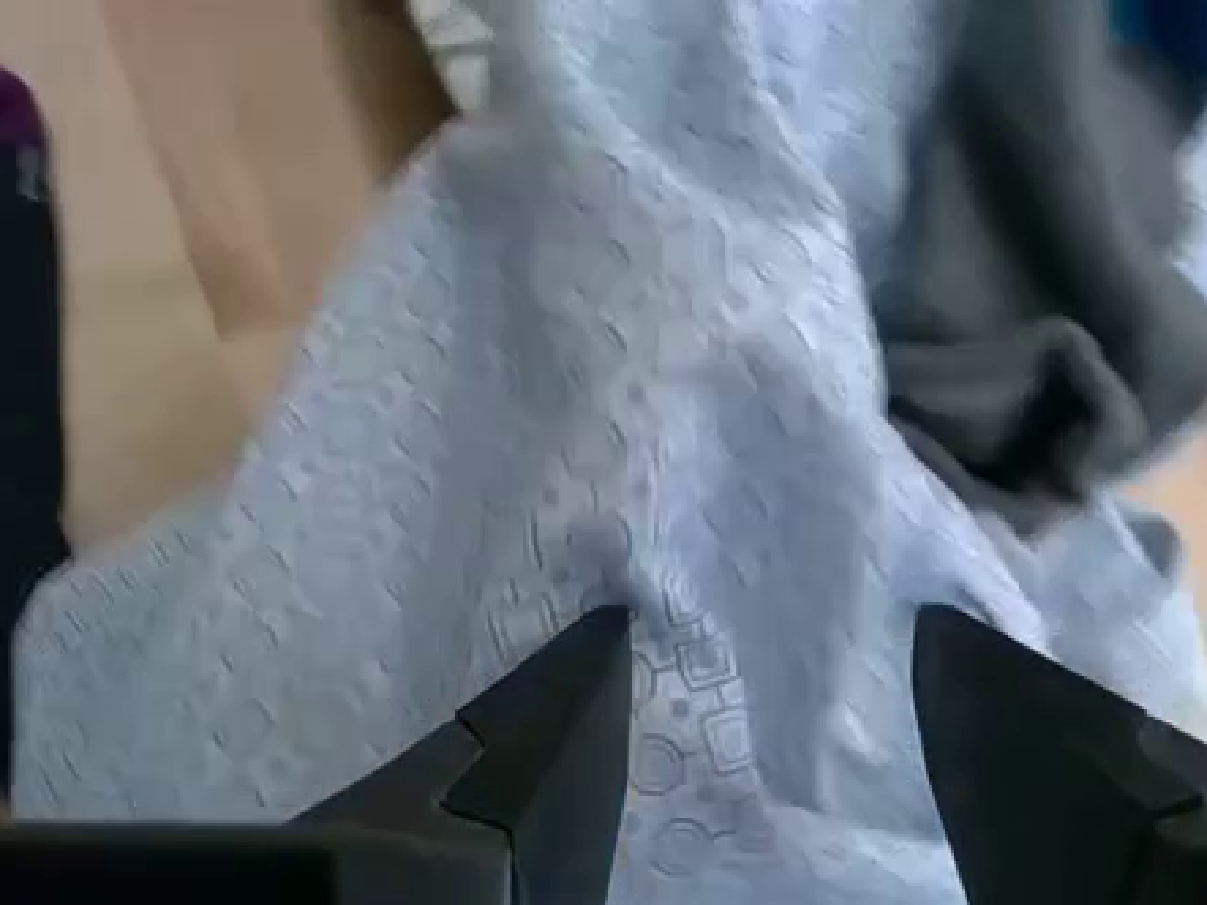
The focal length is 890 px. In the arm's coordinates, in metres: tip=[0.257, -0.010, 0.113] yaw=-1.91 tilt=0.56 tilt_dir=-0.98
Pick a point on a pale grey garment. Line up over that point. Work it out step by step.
Pale grey garment: at (576, 432)
Going straight down, the gripper lands at: (748, 641)
Gap right in the picture ≈ -0.022 m
Gap up in the picture ≈ 0.026 m
Picture right, in the arm's axes = (cos(yaw), sin(yaw)) = (cos(-1.91), sin(-1.91)) = (-0.333, -0.943)
Picture up, in the arm's axes = (-sin(yaw), cos(yaw)) = (0.943, -0.333)
Move = gap right · picture right + gap up · picture up = -0.022 · (-0.333, -0.943) + 0.026 · (0.943, -0.333) = (0.032, 0.012) m
New position = tip + move = (0.257, -0.010) + (0.032, 0.012) = (0.289, 0.002) m
Distance to move = √(0.032² + 0.012²) = 0.034 m
Lined up to begin with (within 0.02 m)? 0.034 ≥ 0.02, so no
